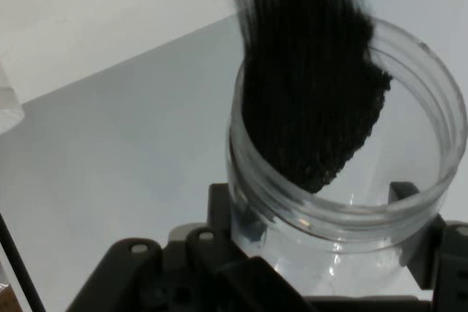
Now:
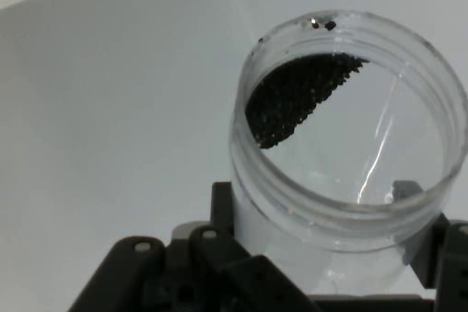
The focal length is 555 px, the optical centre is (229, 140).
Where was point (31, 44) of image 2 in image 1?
[125, 102]
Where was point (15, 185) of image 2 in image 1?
[107, 237]
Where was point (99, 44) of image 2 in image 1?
[187, 100]
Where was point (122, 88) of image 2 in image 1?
[208, 141]
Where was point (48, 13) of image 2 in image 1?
[140, 73]
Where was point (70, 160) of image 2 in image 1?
[159, 212]
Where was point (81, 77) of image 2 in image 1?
[170, 132]
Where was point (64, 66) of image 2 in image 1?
[154, 122]
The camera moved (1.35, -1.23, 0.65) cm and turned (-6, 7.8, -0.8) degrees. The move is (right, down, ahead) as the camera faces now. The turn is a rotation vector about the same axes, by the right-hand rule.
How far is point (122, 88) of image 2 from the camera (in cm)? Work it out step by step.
Match in image 1: (208, 141)
Lens distortion: small
Without the rotation = (208, 141) rotated by (6, -7.8, 0.8) degrees = (131, 81)
Shift in x = 131 - 122 = 9 px, too small to triangulate
Depth by eye ~ 94.1 cm
